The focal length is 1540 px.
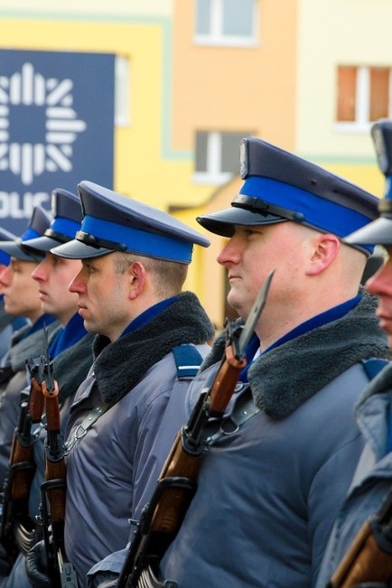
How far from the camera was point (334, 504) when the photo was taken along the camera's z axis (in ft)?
9.55

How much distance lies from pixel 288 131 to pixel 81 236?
30.5 meters

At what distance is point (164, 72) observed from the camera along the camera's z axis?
3343cm

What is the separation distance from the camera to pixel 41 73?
29.7 ft

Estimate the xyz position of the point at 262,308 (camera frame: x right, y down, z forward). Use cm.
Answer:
(14, 3, 323)

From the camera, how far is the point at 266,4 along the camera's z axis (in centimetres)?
3417

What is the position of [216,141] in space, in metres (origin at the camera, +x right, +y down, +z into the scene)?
(0.44, -3.32, 33.99)

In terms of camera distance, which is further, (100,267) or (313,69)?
(313,69)

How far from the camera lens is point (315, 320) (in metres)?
3.25

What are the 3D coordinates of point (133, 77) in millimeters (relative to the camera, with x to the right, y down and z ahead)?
(-1346, -4615, 33239)

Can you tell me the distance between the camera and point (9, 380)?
17.9 ft

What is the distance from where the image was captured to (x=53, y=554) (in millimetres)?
4211

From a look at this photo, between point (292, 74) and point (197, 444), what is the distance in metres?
31.7

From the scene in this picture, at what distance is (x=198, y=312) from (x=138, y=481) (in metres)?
0.63

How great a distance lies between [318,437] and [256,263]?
0.49 m

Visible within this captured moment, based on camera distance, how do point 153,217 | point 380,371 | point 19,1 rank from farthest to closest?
point 19,1
point 153,217
point 380,371

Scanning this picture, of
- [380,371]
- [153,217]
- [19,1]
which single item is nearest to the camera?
[380,371]

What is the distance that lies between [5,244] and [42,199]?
10.7 ft

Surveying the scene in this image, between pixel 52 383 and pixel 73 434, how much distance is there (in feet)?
0.84

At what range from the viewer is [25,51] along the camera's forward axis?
9158 millimetres

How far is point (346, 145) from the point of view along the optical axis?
34877mm

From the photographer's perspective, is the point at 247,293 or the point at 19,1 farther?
the point at 19,1
